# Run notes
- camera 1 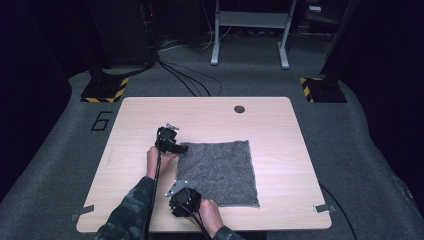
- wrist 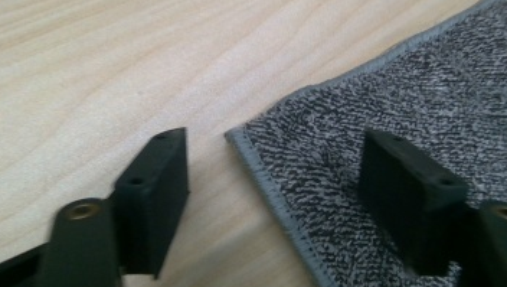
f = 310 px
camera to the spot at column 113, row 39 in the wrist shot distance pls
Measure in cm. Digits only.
12.7
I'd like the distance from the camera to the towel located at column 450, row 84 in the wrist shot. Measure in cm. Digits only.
12.7
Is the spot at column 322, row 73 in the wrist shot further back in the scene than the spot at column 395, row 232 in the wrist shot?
Yep.
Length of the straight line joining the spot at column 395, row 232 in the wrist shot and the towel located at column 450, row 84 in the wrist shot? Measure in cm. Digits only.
7.9
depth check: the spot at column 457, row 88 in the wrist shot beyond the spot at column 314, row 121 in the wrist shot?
Yep.
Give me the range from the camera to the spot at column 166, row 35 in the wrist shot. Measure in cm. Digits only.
13.1
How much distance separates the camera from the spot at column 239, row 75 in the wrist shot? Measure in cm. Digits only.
12.9
